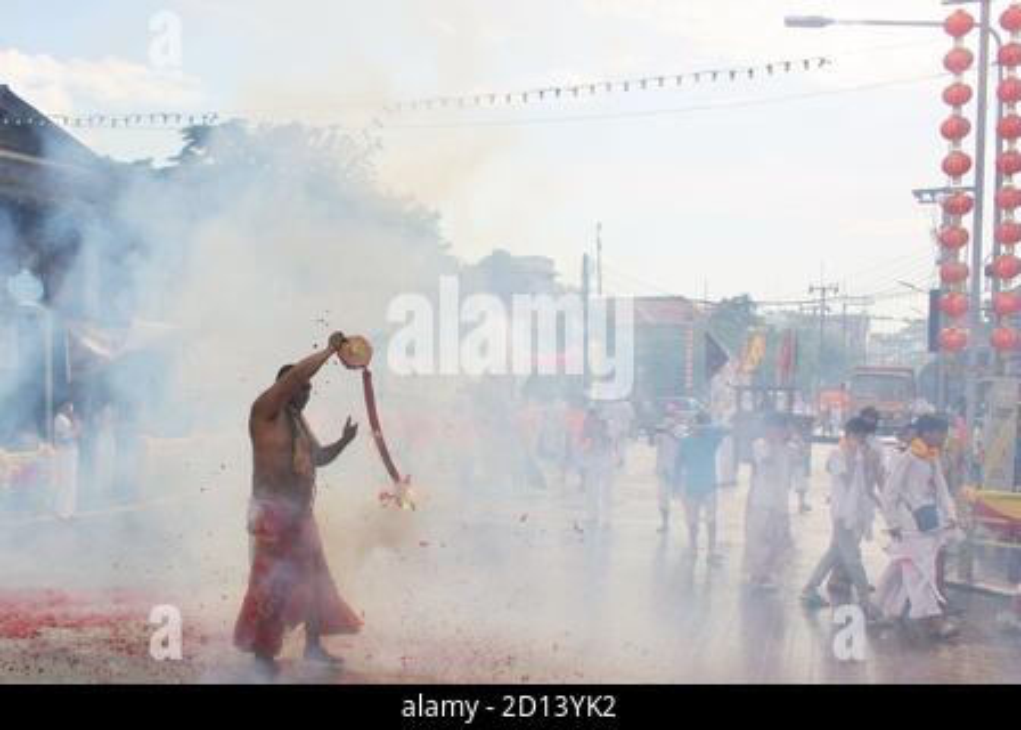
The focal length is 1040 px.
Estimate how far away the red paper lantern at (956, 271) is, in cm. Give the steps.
Edges: (939, 273), (969, 273)
True size ≈ 28.7 cm
Size in pixels = 969 - 939 = 30 px
Depth = focal length · true size / size in pixels = 1040 · 28.7 / 30 = 994.9 cm
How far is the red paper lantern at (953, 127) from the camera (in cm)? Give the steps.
Edges: (940, 127), (971, 127)
True size ≈ 30.0 cm
Size in pixels = 971 - 940 = 31 px
Depth = focal length · true size / size in pixels = 1040 · 30.0 / 31 = 1006.5 cm
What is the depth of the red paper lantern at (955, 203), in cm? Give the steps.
Edges: (941, 203), (973, 203)
True size ≈ 30.6 cm
Size in pixels = 973 - 941 = 32 px
Depth = focal length · true size / size in pixels = 1040 · 30.6 / 32 = 994.5 cm
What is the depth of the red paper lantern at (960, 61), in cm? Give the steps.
Edges: (943, 59), (973, 59)
True size ≈ 29.0 cm
Size in pixels = 973 - 943 = 30 px
Depth = focal length · true size / size in pixels = 1040 · 29.0 / 30 = 1005.3 cm
